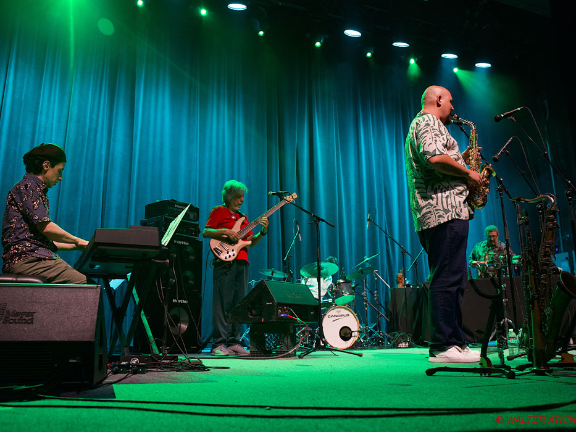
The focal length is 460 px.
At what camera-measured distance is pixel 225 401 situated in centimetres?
153

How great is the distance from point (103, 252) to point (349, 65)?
6.75m

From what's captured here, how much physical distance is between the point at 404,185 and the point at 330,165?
149cm

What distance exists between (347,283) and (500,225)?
4126 millimetres

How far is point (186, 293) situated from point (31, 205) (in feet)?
7.76

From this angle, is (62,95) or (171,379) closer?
(171,379)

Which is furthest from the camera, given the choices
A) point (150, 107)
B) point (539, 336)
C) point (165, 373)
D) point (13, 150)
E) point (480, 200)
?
point (150, 107)

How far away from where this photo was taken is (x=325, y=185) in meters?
7.43

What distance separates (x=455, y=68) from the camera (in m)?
8.84

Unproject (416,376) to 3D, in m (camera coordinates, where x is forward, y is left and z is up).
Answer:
(2.26, -0.62, -0.78)

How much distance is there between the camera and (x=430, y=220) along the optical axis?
2.91 m

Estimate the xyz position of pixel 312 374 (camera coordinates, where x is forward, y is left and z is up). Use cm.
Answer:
(247, -13, -85)

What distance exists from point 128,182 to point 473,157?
435 cm

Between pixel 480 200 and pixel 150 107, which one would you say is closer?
pixel 480 200

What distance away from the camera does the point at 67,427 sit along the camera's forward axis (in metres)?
1.13

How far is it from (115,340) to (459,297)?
2232 millimetres

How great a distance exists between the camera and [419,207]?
118 inches

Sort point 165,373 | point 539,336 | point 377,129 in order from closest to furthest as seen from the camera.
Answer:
point 539,336
point 165,373
point 377,129

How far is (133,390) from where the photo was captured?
6.00 ft

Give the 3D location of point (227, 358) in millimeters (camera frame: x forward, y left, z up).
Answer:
(3892, 510, -1205)

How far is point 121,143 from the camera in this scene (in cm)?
611

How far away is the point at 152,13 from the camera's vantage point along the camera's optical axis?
6.68 meters

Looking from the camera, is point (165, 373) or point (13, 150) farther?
point (13, 150)
